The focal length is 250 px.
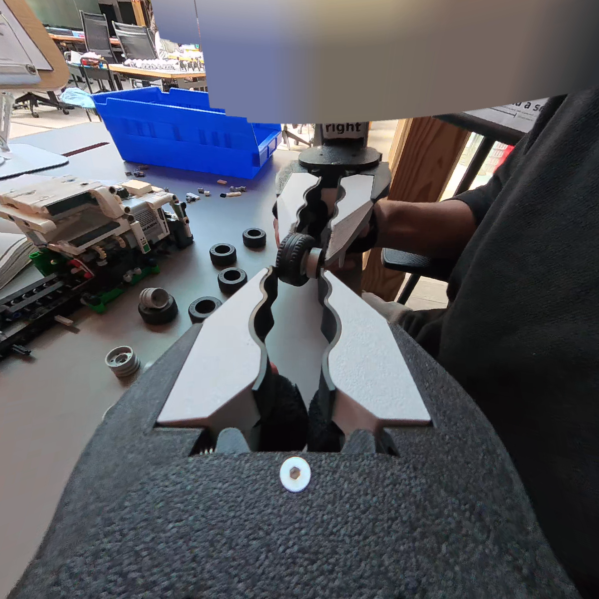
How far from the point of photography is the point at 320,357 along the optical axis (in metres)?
0.21

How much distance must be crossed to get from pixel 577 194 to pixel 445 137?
669 millimetres

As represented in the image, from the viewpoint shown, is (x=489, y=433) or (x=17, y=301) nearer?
(x=489, y=433)

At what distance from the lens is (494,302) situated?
21.2cm

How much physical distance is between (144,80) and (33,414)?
146.16 inches

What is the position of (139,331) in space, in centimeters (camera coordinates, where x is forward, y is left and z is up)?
(21.8, 13.9, -2.8)

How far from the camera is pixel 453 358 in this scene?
0.783 feet

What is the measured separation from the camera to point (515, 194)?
21.3 cm

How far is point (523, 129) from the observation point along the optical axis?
18.03 inches

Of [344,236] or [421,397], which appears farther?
[344,236]

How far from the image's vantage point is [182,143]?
0.45m

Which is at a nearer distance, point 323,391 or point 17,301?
point 323,391

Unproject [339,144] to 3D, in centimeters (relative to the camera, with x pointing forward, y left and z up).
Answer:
(24.3, -3.9, 15.0)

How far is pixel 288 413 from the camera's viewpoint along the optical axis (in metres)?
0.09

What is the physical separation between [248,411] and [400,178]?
0.87m

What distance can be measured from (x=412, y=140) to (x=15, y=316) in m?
0.87

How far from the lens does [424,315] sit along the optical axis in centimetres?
41.2

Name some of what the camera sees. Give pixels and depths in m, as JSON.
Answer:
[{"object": "grey table", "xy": [210, 220], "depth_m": 0.363}, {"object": "blue bin", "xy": [188, 142], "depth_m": 0.451}, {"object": "grey hub", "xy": [314, 260], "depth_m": 0.138}, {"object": "black tyre", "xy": [293, 259], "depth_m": 0.134}]
